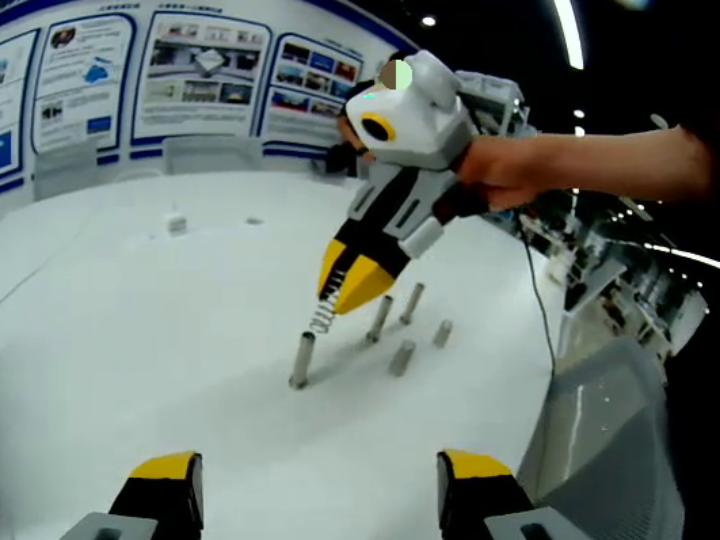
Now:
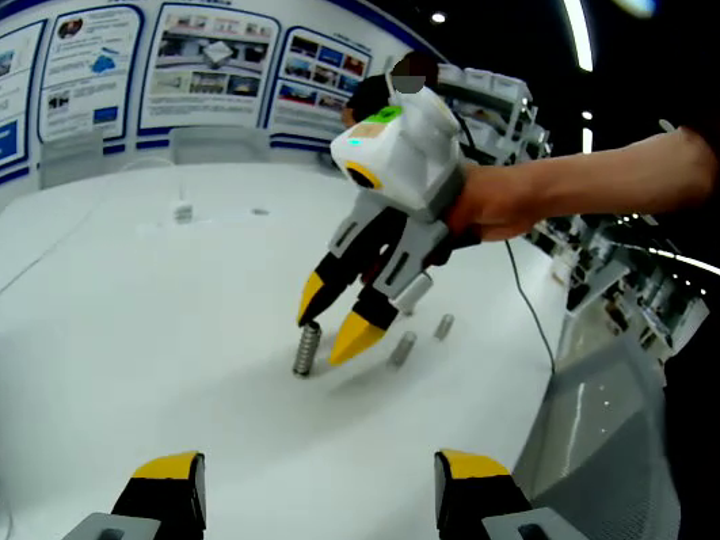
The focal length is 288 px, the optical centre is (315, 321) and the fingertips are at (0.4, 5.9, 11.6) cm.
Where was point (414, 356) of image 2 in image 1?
[414, 363]
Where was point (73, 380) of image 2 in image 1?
[70, 393]
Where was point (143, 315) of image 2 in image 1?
[138, 329]
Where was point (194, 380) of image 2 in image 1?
[190, 390]
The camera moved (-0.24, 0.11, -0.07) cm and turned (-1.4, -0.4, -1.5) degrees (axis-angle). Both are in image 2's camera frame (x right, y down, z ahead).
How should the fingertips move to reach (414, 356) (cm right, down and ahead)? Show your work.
In image 1: (414, 363)
Lens distortion: small
With the camera's turn undone = (414, 363) rotated by (1.4, 0.4, 1.5) degrees = (415, 359)
Parallax in y = 359 - 356 = 3 px, too small to triangulate
Estimated depth ≈ 31.5 cm
Right of the camera ≈ 11.4 cm
Down from the camera ≈ 4.0 cm
Offset = (right, down, depth) - fingertips = (11.4, 4.0, 31.5) - (0.4, 5.9, 11.6) = (11.0, -1.9, 19.9) cm
Would the fingertips close on that exact spot? no
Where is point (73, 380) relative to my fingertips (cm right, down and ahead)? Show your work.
In image 1: (70, 393)
Lens distortion: too large to triangulate
Estimated depth ≈ 18.8 cm
Right of the camera ≈ -21.8 cm
Down from the camera ≈ 5.3 cm
Offset = (right, down, depth) - fingertips = (-21.8, 5.3, 18.8) - (0.4, 5.9, 11.6) = (-22.2, -0.6, 7.2) cm
Would the fingertips close on that exact spot? no
